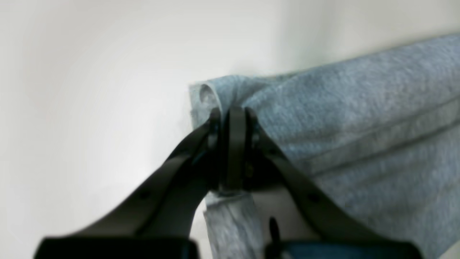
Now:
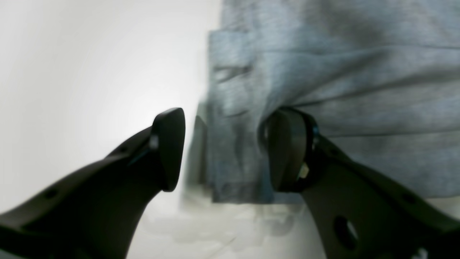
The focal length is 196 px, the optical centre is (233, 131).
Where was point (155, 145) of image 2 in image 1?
on the gripper
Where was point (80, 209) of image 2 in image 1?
on the gripper
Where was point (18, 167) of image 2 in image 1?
out of view
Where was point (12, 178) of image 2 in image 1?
out of view
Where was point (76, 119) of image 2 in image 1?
out of view
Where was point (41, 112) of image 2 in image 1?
out of view
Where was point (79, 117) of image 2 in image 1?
out of view
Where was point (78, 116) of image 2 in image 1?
out of view
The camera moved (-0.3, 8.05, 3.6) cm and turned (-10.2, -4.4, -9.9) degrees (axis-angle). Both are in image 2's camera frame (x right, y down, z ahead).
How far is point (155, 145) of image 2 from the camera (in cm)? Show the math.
In image 1: it moves with the camera, so can't triangulate
Depth ≈ 7.8 cm
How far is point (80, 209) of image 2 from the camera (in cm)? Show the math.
In image 1: it moves with the camera, so can't triangulate
Depth ≈ 5.4 cm
